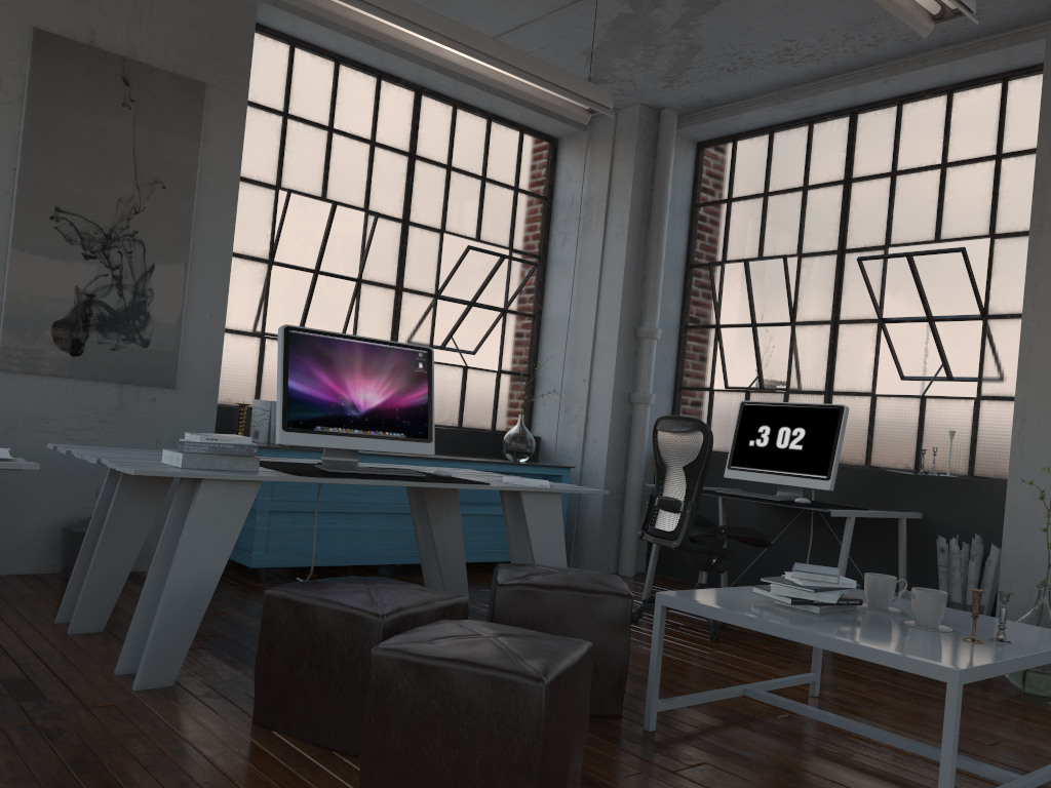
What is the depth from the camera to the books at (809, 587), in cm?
294.9
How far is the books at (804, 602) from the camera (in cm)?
294.4
